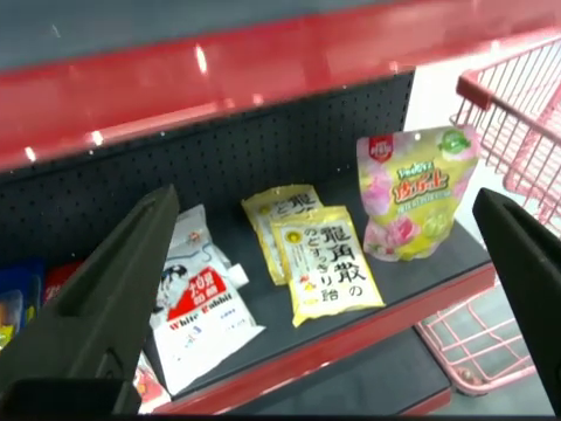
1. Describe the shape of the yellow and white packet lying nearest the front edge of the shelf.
It is a flat, roughly rectangular packet.
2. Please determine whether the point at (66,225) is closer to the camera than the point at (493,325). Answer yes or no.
yes
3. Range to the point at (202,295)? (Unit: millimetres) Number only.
524
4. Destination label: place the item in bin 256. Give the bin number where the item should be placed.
Bin 256
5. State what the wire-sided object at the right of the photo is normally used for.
Carrying shopping
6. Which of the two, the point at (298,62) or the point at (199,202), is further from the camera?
point at (199,202)
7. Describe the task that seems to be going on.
A gripper seems to be picking or arranging packaged goods on a store-style shelf.
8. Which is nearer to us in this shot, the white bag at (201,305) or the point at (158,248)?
point at (158,248)
